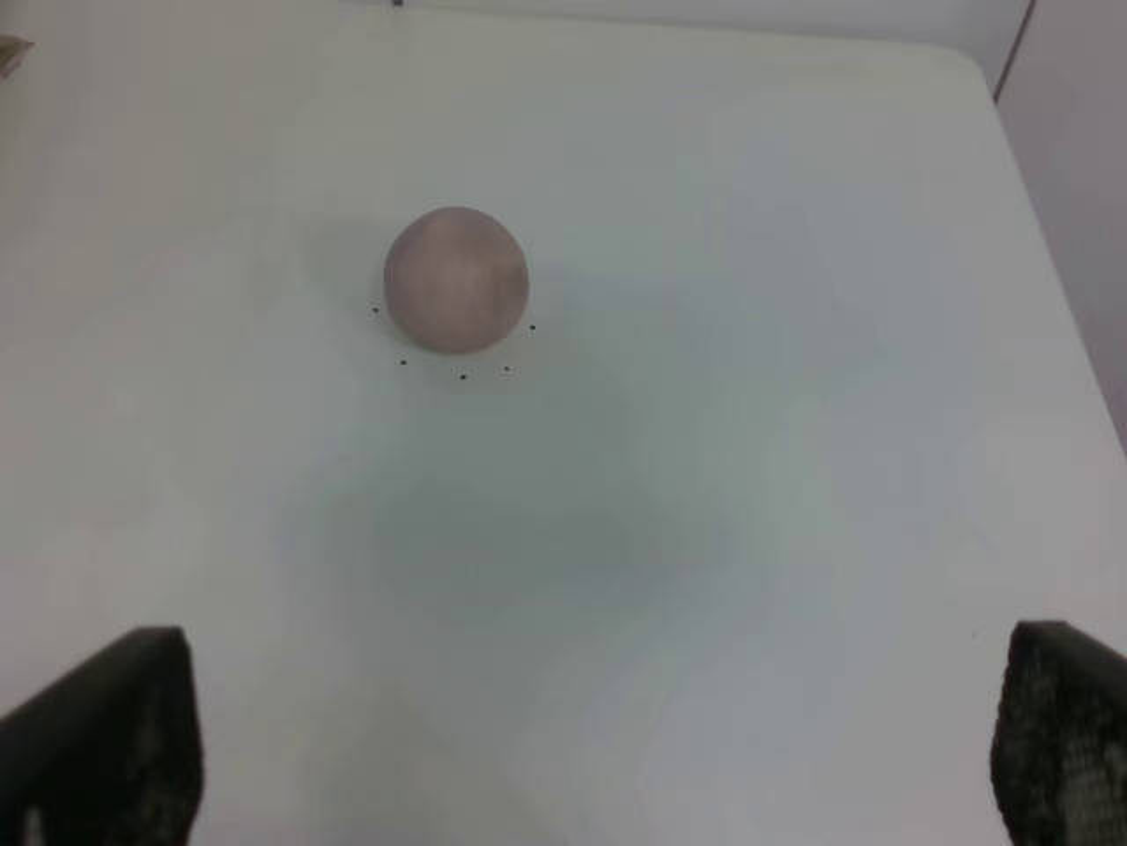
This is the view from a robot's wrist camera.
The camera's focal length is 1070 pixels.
Do you know how wide the peach is?
Answer:
2.2 in
